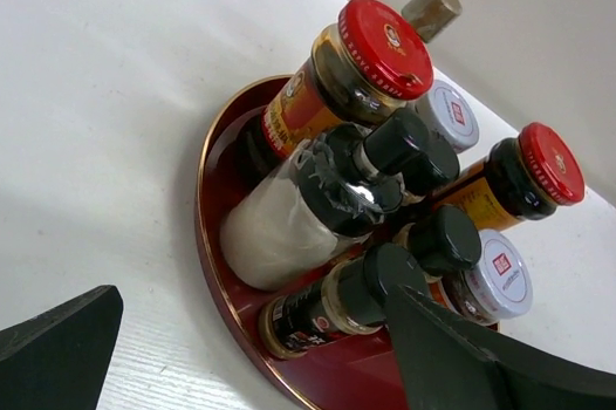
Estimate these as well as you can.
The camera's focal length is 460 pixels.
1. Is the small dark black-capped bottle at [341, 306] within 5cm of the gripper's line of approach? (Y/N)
N
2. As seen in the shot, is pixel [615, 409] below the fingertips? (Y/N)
Y.
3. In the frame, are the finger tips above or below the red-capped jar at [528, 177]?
The finger tips appear below the red-capped jar at [528, 177] in the frame.
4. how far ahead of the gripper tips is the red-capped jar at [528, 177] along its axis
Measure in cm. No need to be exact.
15cm ahead.
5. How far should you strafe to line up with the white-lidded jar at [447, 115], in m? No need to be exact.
0.14m right, approximately.
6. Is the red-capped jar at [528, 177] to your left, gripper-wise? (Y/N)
N
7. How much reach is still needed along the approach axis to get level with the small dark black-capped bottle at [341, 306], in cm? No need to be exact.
4cm forward.
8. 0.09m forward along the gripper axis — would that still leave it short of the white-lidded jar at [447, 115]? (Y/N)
Y
